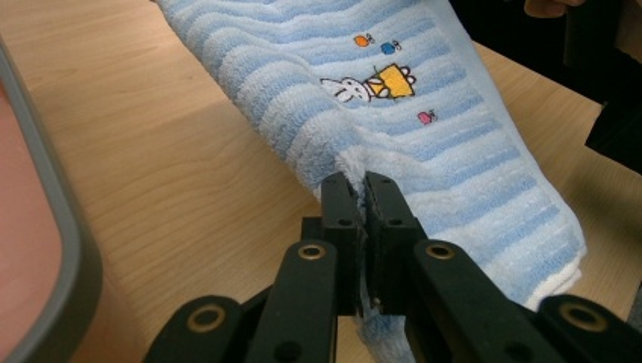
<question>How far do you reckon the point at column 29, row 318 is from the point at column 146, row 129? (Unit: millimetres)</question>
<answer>138 mm</answer>
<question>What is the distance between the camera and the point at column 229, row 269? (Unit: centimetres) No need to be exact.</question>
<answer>18 cm</answer>
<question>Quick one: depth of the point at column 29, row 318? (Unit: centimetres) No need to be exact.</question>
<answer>16 cm</answer>
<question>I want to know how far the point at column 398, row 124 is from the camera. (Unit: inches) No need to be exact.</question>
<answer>7 in</answer>
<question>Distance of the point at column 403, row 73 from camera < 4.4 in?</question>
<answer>No</answer>
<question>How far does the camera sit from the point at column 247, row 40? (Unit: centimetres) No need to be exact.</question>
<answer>16 cm</answer>
